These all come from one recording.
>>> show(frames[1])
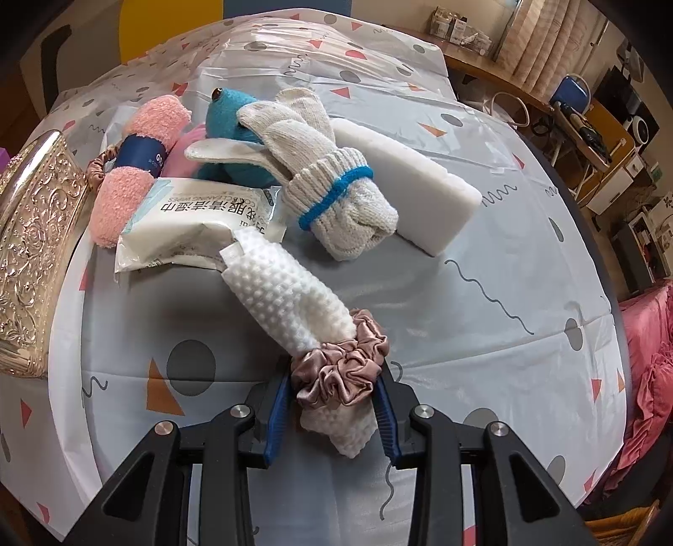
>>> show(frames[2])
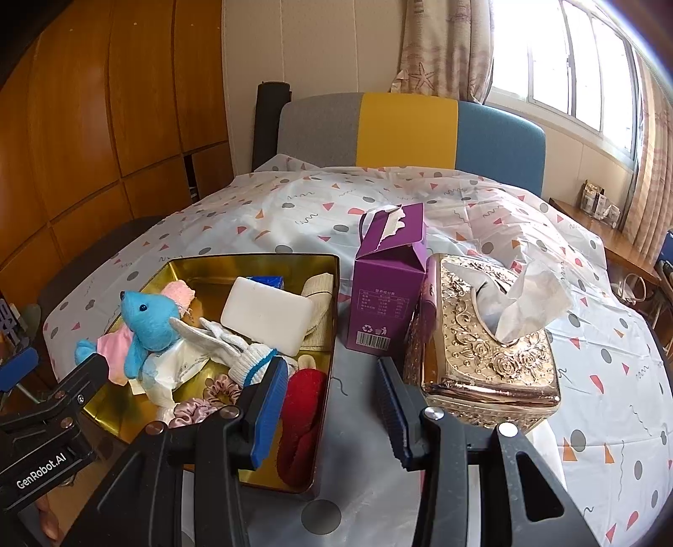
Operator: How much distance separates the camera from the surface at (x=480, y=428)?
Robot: approx. 2.7 inches
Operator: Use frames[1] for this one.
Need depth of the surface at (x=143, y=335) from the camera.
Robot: approx. 4.8 inches
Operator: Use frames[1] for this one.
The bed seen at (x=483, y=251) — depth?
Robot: approx. 6.7 inches
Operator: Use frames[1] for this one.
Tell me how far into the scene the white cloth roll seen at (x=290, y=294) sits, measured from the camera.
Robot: approx. 4.1 inches
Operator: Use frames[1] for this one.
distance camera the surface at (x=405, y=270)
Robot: approx. 6.1 inches
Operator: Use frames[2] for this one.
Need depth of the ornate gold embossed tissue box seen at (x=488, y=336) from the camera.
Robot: approx. 6.2 inches
